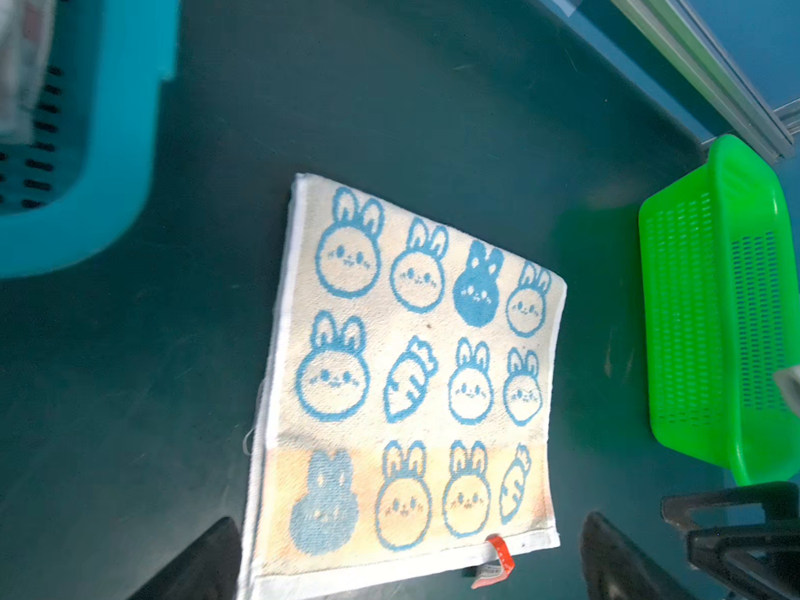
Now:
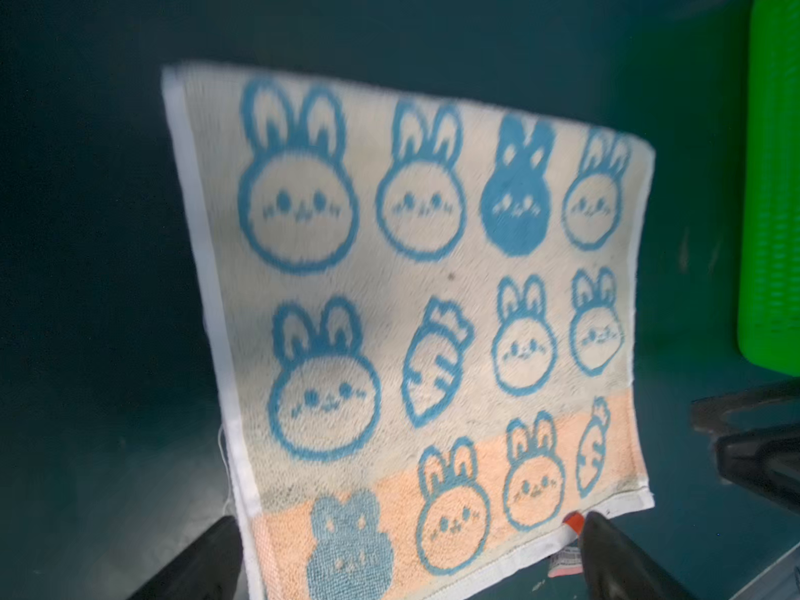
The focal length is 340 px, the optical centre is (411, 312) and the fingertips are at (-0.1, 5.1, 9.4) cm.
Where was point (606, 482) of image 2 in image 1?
[523, 519]
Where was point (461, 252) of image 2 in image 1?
[437, 313]
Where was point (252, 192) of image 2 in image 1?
[325, 241]
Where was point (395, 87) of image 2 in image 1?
[415, 211]
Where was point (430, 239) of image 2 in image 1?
[419, 299]
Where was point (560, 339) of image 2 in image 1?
[496, 391]
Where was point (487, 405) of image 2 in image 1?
[439, 422]
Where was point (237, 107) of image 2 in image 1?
[331, 197]
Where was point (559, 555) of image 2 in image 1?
[482, 569]
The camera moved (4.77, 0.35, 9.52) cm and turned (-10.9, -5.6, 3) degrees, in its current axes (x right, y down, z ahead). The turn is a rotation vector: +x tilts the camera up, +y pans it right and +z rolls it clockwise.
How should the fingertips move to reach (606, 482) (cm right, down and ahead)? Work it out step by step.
In image 1: (523, 519)
Lens distortion: small, but non-square pixels can throw off triangulation
Depth by eye ~ 24.5 cm
Right of the camera ~ 14.1 cm
Down from the camera ~ 11.5 cm
From the fingertips = (right, down, depth) - fingertips = (14.1, 11.5, 24.5) - (-0.1, 5.1, 9.4) = (14.2, 6.4, 15.1) cm
Between the fingers? no
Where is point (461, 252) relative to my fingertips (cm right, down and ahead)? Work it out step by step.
In image 1: (437, 313)
Lens distortion: small
Corrected for the turn = (437, 313) rotated by (10.9, 5.6, -3) degrees = (470, 245)
Disparity in x = 470 - 461 = 9 px, too small to triangulate
Depth by eye ~ 17.7 cm
Right of the camera ~ 2.6 cm
Down from the camera ~ -2.9 cm
From the fingertips = (right, down, depth) - fingertips = (2.6, -2.9, 17.7) - (-0.1, 5.1, 9.4) = (2.7, -8.0, 8.3) cm
Between the fingers? no
